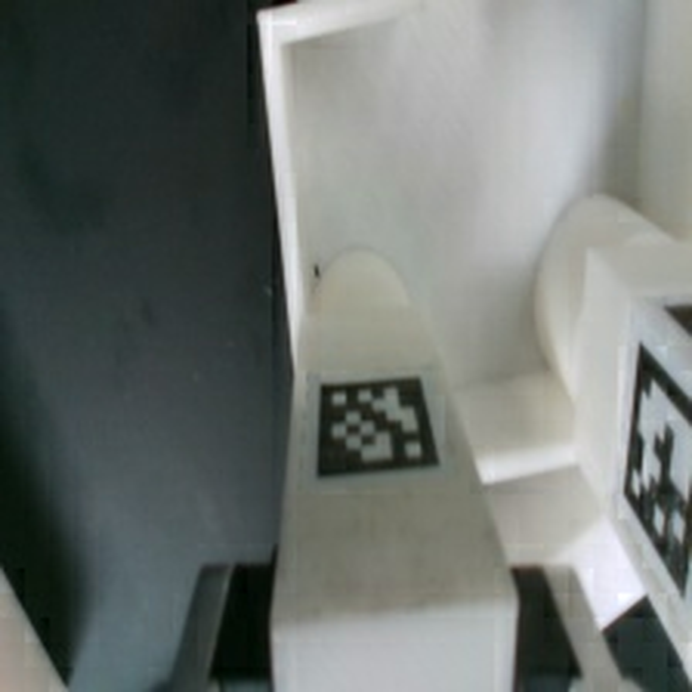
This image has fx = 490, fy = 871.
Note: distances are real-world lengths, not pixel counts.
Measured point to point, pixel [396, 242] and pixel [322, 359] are 0.051 m apart.
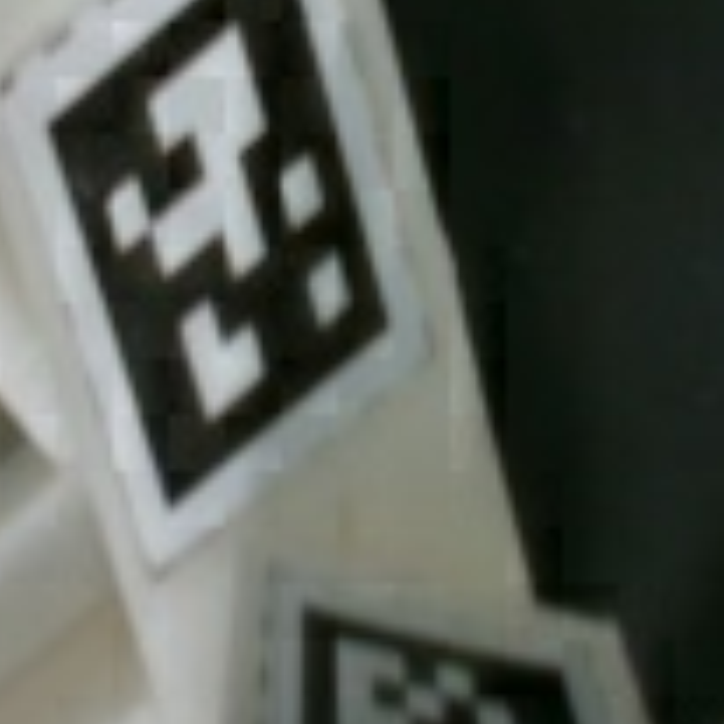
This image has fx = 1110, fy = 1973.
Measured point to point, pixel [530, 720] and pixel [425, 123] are 0.120 m apart.
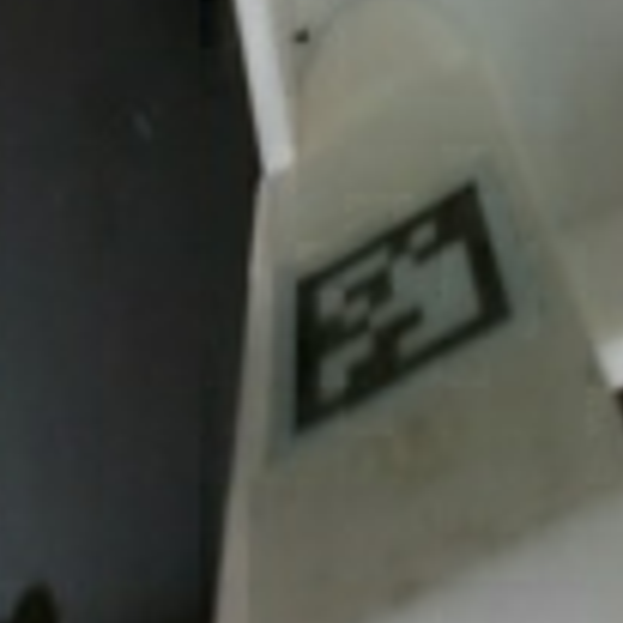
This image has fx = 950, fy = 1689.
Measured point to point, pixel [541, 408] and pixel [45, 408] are 0.109 m apart.
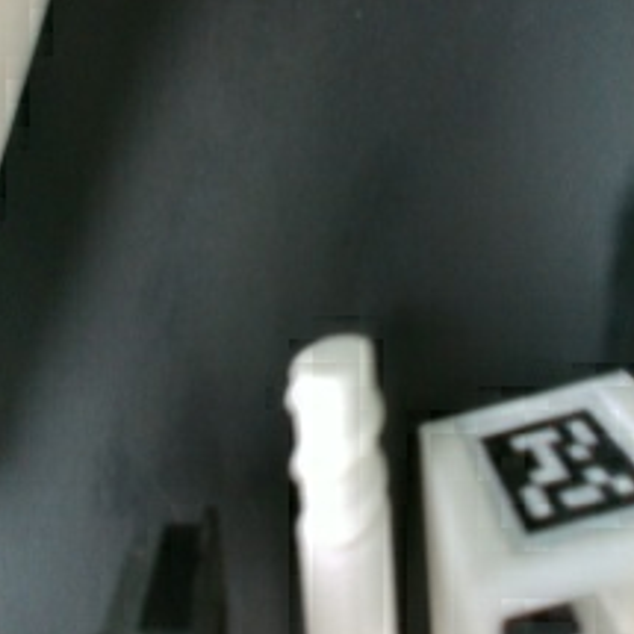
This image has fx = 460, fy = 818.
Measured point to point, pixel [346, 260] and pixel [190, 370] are 0.032 m apart.
